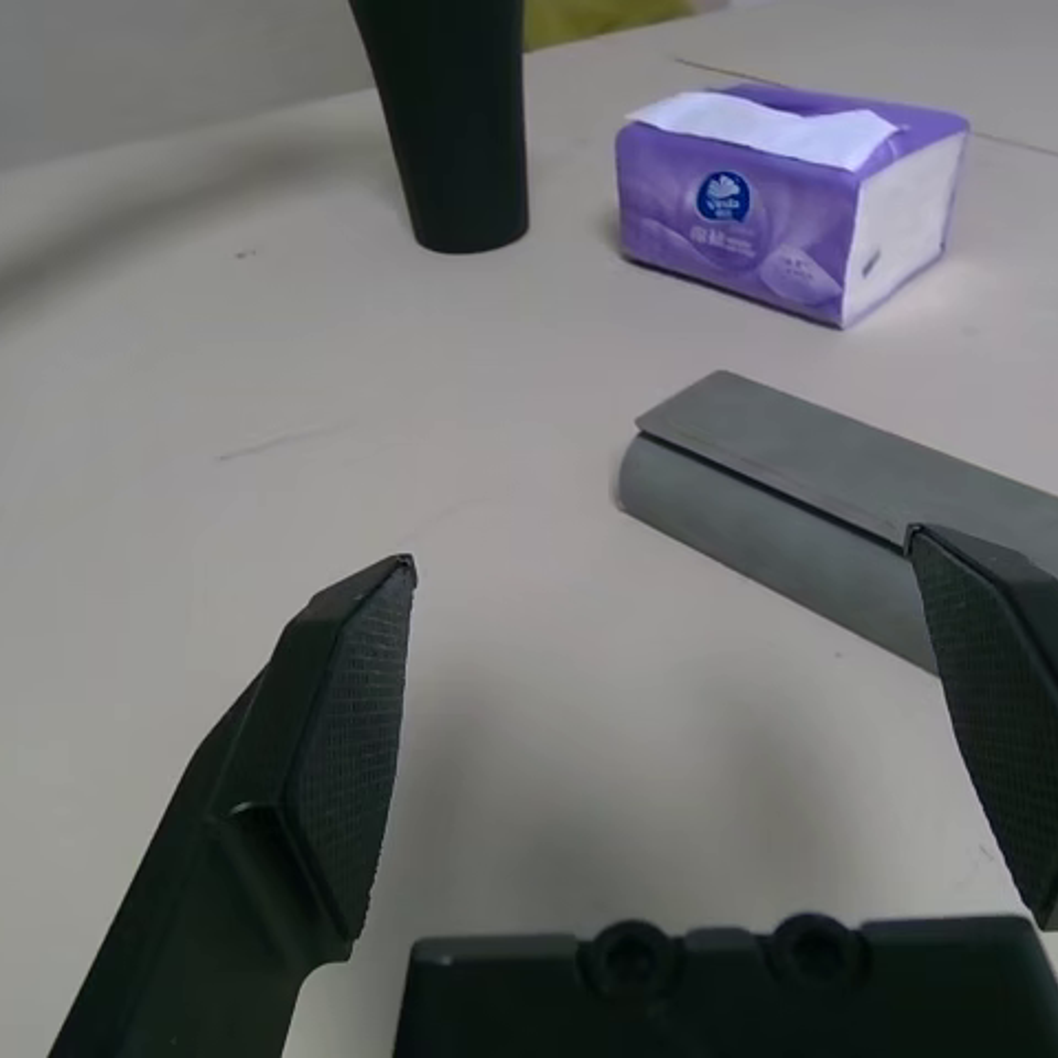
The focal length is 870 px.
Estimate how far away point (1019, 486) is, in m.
0.224
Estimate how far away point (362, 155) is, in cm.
57.3
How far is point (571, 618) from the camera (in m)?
0.244
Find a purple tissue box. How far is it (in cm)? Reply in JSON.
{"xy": [816, 214], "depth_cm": 33.2}
